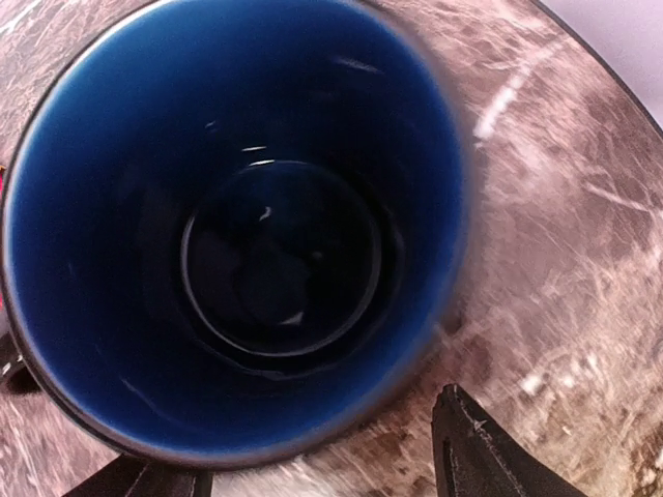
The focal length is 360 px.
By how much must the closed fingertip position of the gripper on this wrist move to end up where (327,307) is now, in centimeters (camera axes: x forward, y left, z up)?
(2.4, -0.2, 3.2)

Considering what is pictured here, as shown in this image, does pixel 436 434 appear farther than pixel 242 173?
No

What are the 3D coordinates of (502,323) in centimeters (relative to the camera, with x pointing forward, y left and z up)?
(12.3, -7.0, -2.9)

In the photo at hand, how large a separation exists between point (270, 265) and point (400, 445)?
0.082 m

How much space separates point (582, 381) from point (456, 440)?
3.42 inches

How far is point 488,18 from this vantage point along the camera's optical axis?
15.1 cm

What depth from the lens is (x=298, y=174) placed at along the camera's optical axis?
0.118 meters

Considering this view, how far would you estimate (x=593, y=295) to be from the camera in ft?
0.398

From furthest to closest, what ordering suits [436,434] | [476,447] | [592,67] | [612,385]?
[592,67] → [612,385] → [436,434] → [476,447]

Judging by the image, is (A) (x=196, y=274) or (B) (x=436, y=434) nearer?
(B) (x=436, y=434)

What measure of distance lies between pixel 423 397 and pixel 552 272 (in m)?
0.073

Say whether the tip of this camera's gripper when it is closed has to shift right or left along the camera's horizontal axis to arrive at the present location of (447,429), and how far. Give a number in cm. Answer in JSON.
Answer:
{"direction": "right", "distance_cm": 3.3}

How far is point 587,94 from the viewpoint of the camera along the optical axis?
14.0 cm

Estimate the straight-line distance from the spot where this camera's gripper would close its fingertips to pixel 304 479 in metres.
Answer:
0.043

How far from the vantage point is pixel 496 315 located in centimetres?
12.3

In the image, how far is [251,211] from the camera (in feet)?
0.387

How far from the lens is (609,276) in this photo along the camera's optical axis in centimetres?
12.2

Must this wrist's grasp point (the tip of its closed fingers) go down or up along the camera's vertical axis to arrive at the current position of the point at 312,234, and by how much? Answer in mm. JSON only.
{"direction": "up", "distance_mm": 56}

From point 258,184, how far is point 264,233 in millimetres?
17

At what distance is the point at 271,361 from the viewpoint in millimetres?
114

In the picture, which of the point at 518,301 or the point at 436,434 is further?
the point at 518,301

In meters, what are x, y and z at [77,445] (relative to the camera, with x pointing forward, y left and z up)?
(0.122, 0.115, -0.093)

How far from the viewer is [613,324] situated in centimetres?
11.8

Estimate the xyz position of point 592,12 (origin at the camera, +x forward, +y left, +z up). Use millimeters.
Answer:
(136, -162, 141)

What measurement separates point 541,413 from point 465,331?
0.051m

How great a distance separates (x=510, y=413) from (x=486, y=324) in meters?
0.038

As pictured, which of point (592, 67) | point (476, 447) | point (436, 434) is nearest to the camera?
point (476, 447)
